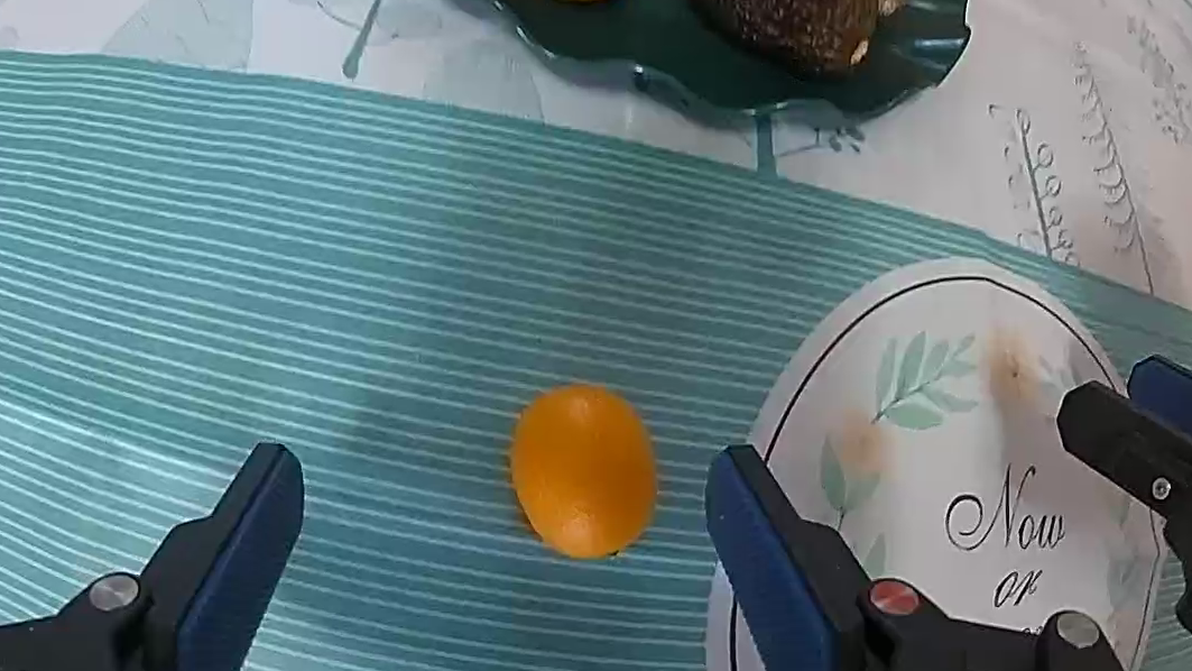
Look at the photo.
width across the small orange located at <584, 458>: 1.1 inches
direct distance the small orange located at <584, 458>–the dark green plate located at <646, 27>: 5.4 inches
the dark green plate located at <646, 27> compared to the small orange located at <584, 458>, nearer: the small orange
